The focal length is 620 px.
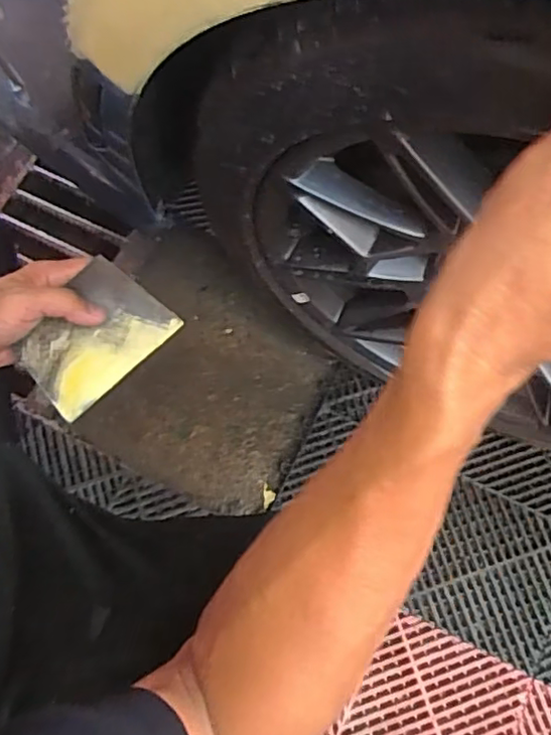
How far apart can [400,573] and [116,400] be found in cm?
75.0

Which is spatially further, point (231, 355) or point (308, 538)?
point (231, 355)

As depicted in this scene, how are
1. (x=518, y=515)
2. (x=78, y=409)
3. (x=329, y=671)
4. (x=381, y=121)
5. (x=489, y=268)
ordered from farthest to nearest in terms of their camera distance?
(x=518, y=515), (x=78, y=409), (x=381, y=121), (x=329, y=671), (x=489, y=268)

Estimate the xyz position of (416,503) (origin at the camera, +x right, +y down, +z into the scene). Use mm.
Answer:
(56, 54, 248)

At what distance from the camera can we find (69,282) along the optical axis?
1.651 ft

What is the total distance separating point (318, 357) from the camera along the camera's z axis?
0.946m

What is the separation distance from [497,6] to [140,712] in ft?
1.213

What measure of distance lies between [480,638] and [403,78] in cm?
73.0

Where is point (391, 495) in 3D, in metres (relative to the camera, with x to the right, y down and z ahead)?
(0.046, 0.050, 0.246)

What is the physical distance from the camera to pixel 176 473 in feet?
2.976

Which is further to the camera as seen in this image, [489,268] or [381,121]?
[381,121]

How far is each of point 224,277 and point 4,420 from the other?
0.478 m

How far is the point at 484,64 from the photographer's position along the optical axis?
33.8 cm

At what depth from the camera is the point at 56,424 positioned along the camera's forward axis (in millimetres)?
923

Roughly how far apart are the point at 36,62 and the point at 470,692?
2.883ft

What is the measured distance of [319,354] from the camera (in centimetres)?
94.9

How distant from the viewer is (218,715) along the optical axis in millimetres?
275

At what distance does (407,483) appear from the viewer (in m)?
0.242

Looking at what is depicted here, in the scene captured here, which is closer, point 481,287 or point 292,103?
point 481,287

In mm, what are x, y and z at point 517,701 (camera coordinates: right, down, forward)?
(310, 428, 807)

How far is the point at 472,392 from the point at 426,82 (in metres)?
0.227

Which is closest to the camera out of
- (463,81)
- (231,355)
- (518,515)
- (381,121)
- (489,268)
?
(489,268)

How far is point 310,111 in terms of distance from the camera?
43.1 cm
